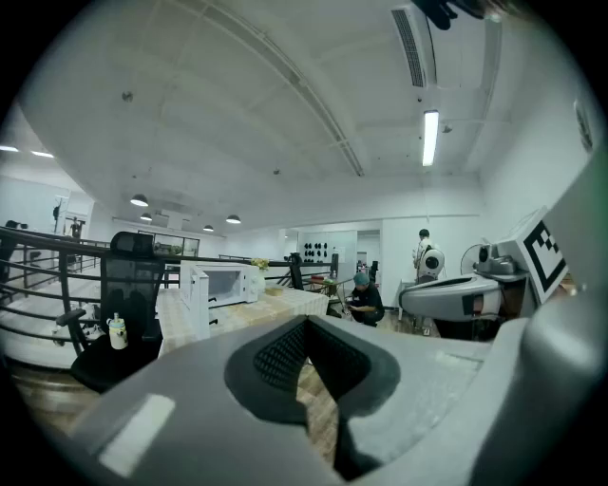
Are the camera and point x=387, y=285 separated by more than 5 metres?
(a) No
(b) Yes
(a) No
From where this photo was taken, how far away is point x=389, y=317?
(a) 1.13 metres
(b) 2.49 metres
(b) 2.49 metres
What distance separates point x=388, y=300 from the camera?
(a) 1.52 metres
(b) 2.85 metres
(b) 2.85 metres
Depth of point x=314, y=218 from the viewer?
(a) 12.11 metres
(b) 3.83 metres
(c) 6.81 metres
(d) 2.15 metres
(b) 3.83 metres
How much distance lies between point x=370, y=149 and point x=218, y=225, point to point?
(a) 2.75 metres
(b) 5.39 metres
(b) 5.39 metres
Report the point-to-point distance between point x=314, y=218 and point x=389, y=317.
(a) 2.94 metres
(b) 4.40 metres
(c) 6.58 metres
(d) 1.96 metres
(a) 2.94 metres
